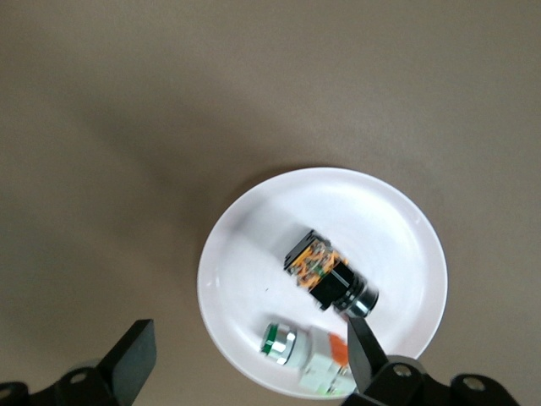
please estimate depth for the orange switch located at (326, 273)
=> 0.223 m
Can you tell if the pale round plate located at (355, 211) is more than 0.1 m away from the camera? True or false?
=> True
Calculate the distance from the pale round plate located at (355, 211) to the orange switch located at (326, 273).
=> 0.051 m
How far into the scene is the spot at (38, 167), counting from the camera?
=> 0.252 m
Distance of the spot at (511, 282) from the lens?
=> 0.251 m
What's the camera's distance to the spot at (528, 194)?
=> 0.237 m
